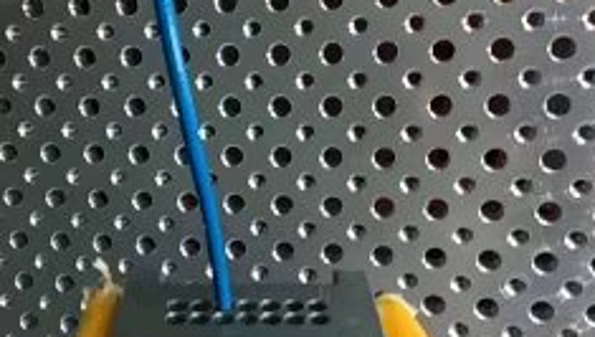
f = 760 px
How far is the dark connector block at column 254, row 312 to point column 289, row 117?
0.187 m.
How far would I have to move to get from point column 355, row 150 to point column 94, row 34 in a straight line?
0.114 m.
Compare the depth of point column 289, row 117 and the dark connector block at column 254, row 312; which is closer to the camera?
The dark connector block at column 254, row 312.
What's the camera's distance to point column 560, row 186?
0.291 m.
Please report the distance between the lens and point column 94, row 34.
0.304 m.
Could you estimate how far point column 92, row 105 is from the camera?
0.317 m.
